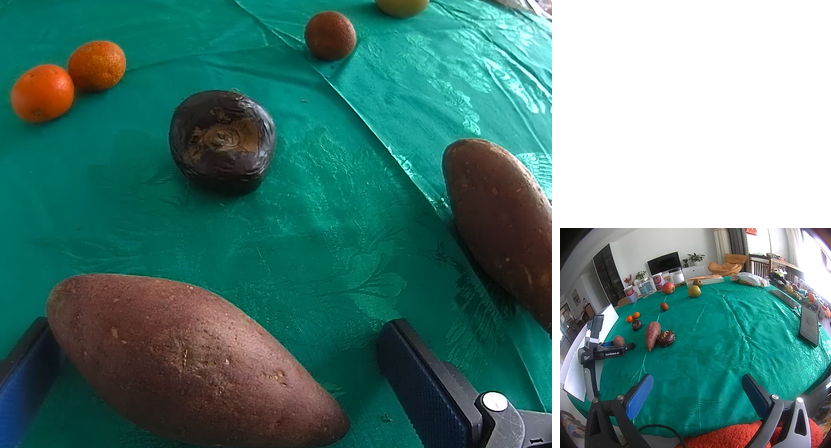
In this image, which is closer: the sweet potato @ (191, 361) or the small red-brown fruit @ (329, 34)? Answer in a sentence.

Looking at the sweet potato @ (191, 361) and the small red-brown fruit @ (329, 34), the camera sits closer to the sweet potato.

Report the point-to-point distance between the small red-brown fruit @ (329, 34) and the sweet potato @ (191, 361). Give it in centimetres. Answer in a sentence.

The real-world distance between the small red-brown fruit @ (329, 34) and the sweet potato @ (191, 361) is approximately 19.6 centimeters.

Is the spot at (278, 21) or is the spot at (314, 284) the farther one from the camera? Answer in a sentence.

Between the spot at (278, 21) and the spot at (314, 284), the greater distance from the camera belongs to the spot at (278, 21).

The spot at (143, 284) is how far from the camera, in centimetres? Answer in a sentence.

Seen from the camera, the spot at (143, 284) lies at a depth of 8.8 centimeters.

